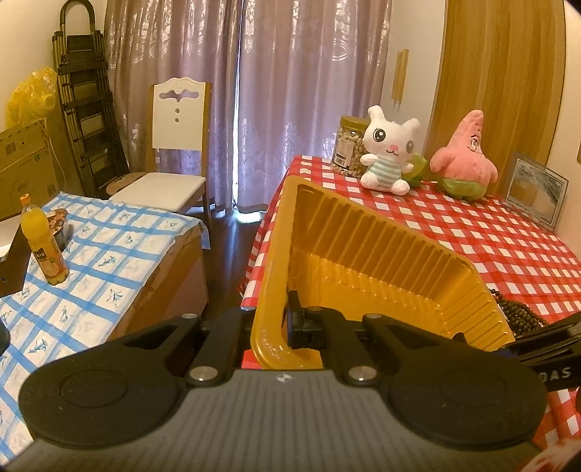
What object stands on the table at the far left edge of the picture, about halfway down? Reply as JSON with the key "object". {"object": "bottle"}
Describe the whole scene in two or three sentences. A black gripper is at the near edge of a large yellow-orange bin on a table with a red and white checked cloth, where plush toys and a jar sit at the back. To the left is another table with a blue and white covering and a yellow bottle. A white chair, a folded black metal frame and long curtains are in the background.
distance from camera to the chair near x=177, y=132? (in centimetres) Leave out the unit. 130
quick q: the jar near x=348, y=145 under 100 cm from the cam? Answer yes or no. yes
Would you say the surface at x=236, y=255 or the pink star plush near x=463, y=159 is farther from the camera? surface at x=236, y=255
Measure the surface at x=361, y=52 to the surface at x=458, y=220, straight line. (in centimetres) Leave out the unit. 117
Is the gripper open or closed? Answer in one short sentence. The gripper looks closed, with its fingers together at the near edge of the bin.
